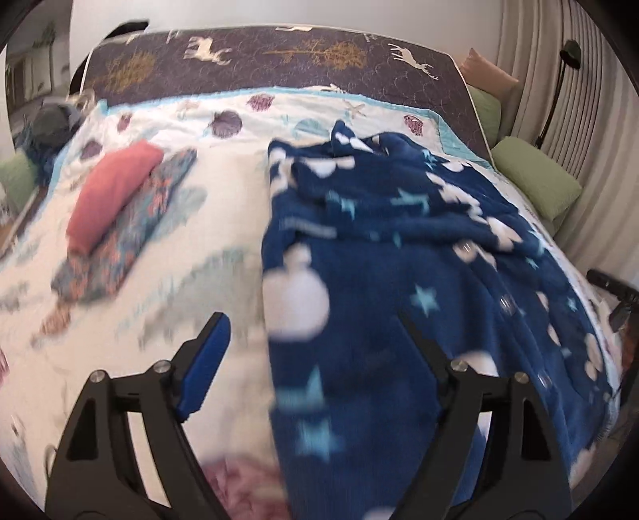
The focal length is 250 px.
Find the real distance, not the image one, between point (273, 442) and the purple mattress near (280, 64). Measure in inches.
43.0 inches

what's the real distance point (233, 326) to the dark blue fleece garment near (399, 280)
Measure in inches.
5.4 inches

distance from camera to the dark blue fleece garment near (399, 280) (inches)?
7.7 inches

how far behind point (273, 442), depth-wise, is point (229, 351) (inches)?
1.7 inches

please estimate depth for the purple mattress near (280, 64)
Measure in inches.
30.3 inches

